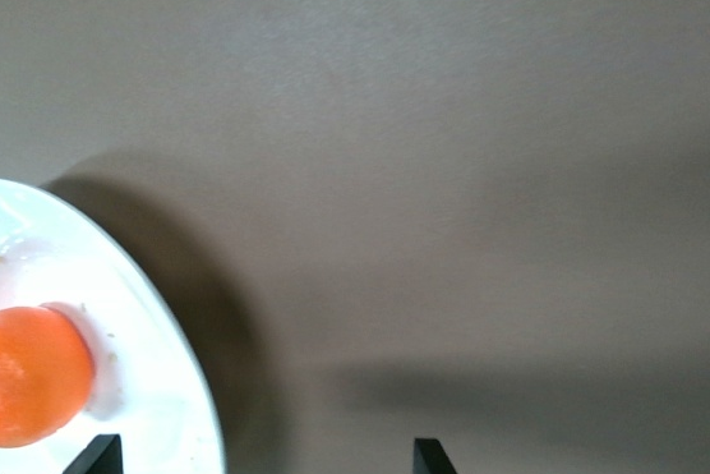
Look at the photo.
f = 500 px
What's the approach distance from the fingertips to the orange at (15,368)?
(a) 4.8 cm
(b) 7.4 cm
b
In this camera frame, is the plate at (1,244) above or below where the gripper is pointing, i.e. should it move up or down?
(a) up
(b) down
a
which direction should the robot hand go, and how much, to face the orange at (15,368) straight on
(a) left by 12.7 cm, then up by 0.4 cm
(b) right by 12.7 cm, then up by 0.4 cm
a
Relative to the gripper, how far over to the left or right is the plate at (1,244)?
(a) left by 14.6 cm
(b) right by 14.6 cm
a
